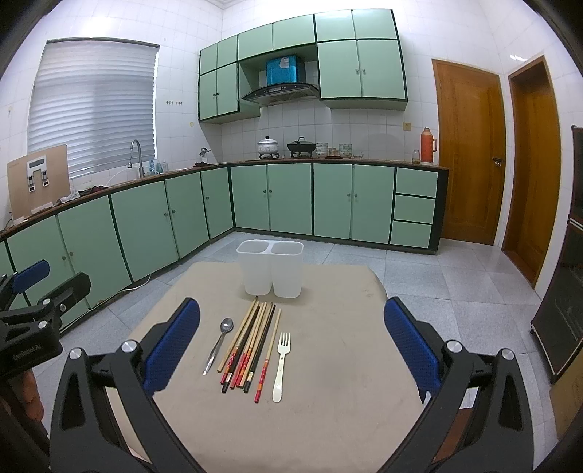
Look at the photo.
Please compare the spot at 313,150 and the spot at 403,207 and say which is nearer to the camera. spot at 403,207
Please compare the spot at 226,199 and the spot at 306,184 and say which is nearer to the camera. spot at 306,184
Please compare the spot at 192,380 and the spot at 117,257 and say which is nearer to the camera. spot at 192,380
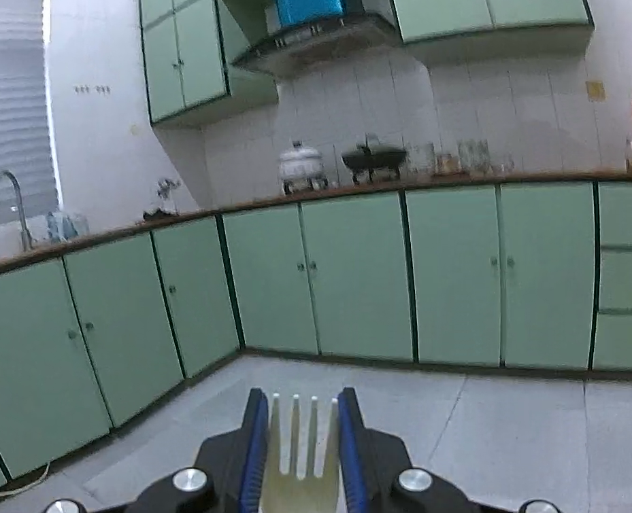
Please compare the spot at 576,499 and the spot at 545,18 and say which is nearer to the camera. spot at 576,499
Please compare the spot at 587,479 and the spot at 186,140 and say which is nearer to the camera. spot at 587,479
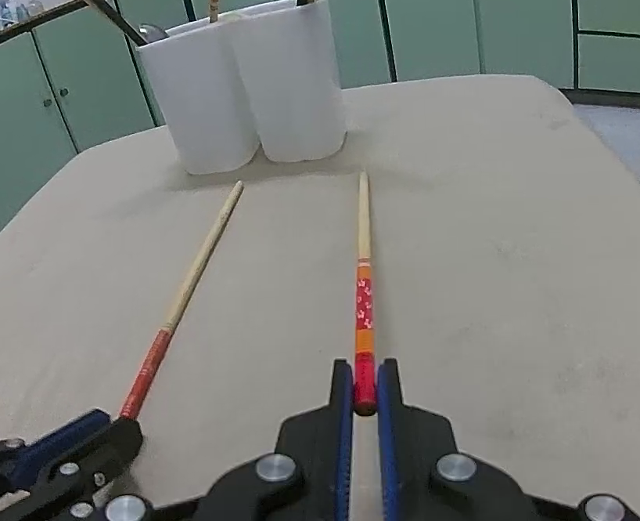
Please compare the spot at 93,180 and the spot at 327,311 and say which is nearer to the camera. spot at 327,311
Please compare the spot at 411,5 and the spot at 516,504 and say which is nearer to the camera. spot at 516,504
